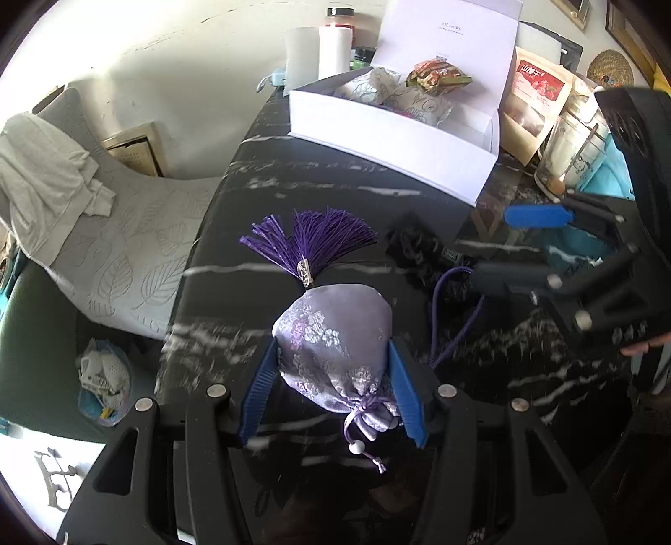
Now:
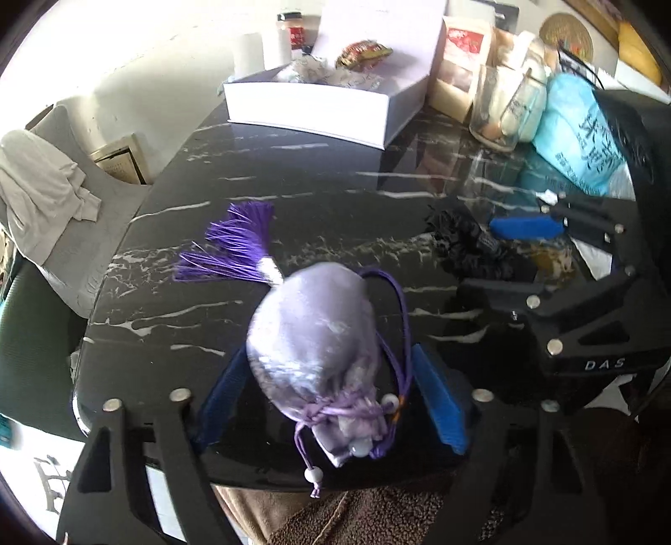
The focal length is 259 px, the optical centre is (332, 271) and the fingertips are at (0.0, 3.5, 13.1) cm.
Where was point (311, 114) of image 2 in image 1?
[393, 146]
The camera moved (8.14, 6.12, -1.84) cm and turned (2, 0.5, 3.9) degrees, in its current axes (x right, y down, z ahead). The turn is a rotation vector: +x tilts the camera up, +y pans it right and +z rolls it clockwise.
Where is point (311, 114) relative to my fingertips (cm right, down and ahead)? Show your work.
In image 1: (393, 146)
Lens distortion: too large to triangulate
Depth ≈ 24.9 cm
Right of the camera ≈ -2.3 cm
Down from the camera ≈ -17.5 cm
Offset = (right, down, depth) - fingertips = (-2.3, -17.5, 24.9) - (0.0, 3.5, 13.1) = (-2.3, -21.0, 11.8) cm
Is that point where the fingertips would close? no
